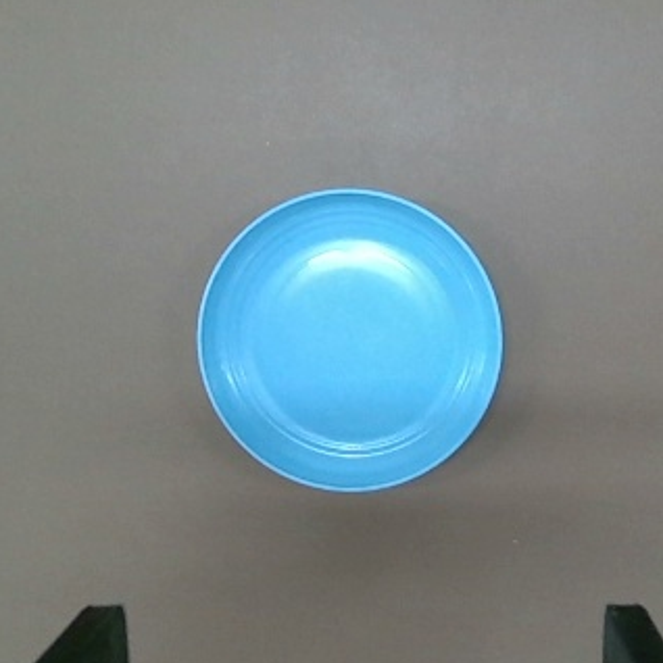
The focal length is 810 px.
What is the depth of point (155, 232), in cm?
54.2
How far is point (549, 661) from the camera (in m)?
0.57
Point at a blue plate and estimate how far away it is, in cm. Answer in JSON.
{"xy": [351, 313], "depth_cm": 54.1}
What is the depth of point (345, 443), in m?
0.55
